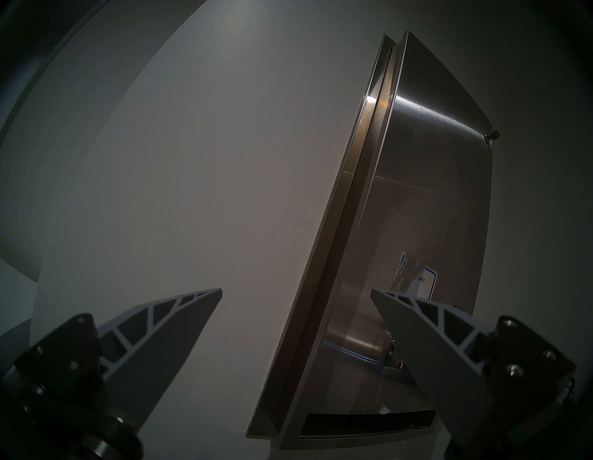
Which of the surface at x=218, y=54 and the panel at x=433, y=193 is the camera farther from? panel at x=433, y=193
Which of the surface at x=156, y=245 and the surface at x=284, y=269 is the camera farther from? surface at x=284, y=269
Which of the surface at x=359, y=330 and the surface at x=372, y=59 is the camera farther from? surface at x=372, y=59
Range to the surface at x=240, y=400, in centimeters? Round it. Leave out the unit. 25
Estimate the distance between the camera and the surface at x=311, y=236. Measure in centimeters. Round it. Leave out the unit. 30
